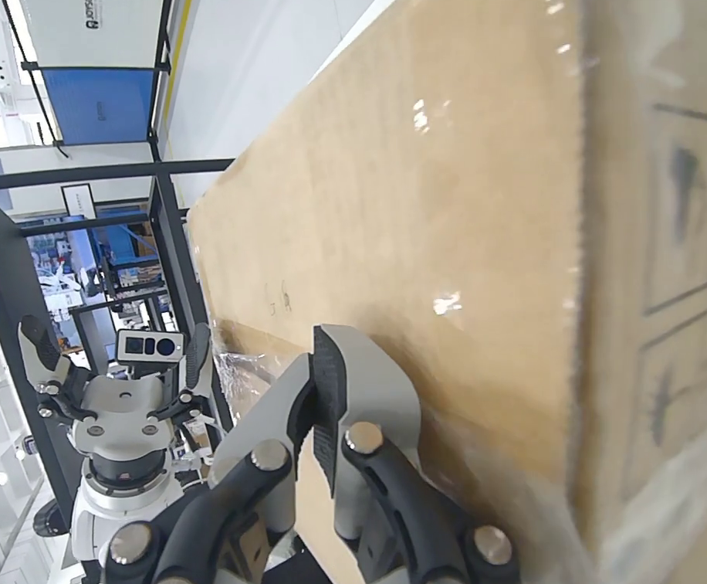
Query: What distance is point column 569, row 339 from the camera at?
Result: 6.7 centimetres
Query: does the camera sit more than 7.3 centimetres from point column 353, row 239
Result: yes
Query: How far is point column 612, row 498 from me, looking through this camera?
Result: 7.3 centimetres
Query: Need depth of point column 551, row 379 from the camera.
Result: 7.1 centimetres
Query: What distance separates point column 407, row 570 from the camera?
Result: 5.8 centimetres
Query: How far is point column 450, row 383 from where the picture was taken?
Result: 9.3 centimetres
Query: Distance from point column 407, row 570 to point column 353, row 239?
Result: 8.6 centimetres
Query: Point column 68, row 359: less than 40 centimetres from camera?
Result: yes
